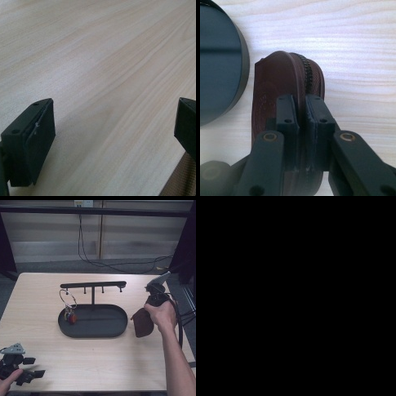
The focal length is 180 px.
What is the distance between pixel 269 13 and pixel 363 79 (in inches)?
5.32

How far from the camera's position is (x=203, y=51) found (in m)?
0.206

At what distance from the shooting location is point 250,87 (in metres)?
0.213

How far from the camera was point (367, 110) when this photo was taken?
220 mm

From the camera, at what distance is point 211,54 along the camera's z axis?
207mm

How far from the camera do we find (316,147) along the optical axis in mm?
79

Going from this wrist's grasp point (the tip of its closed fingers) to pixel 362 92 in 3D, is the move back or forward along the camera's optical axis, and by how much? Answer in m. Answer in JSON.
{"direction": "forward", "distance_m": 0.106}

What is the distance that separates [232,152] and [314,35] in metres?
0.176

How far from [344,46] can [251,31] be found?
0.364 feet

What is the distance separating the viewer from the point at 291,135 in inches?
3.02

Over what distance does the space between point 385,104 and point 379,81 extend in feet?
0.096

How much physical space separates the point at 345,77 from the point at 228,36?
0.148 meters

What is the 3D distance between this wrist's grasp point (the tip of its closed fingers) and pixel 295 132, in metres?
0.037

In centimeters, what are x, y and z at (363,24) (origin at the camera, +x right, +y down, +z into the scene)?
(7.4, -8.5, 21.1)

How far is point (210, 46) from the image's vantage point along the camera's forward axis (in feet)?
0.675

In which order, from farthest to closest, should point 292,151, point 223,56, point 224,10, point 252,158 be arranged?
1. point 223,56
2. point 224,10
3. point 292,151
4. point 252,158

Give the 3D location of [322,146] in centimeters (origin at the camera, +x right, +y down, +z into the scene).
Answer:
(1.1, 2.1, 7.9)

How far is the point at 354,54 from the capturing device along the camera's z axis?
0.703 feet

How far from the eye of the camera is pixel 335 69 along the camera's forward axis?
21.5 centimetres

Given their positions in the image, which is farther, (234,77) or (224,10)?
(234,77)

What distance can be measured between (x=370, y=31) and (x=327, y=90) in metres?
0.083

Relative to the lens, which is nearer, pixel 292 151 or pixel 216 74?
pixel 292 151

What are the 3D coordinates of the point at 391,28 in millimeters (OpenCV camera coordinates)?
(106, -79, 213)

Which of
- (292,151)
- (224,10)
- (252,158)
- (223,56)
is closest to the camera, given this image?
(252,158)

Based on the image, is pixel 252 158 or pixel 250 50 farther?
pixel 250 50

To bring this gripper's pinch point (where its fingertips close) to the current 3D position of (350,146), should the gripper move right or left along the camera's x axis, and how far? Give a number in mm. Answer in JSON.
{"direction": "right", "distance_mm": 21}

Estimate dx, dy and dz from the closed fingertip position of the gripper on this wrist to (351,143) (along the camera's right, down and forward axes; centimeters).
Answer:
(2.2, 1.1, -4.3)
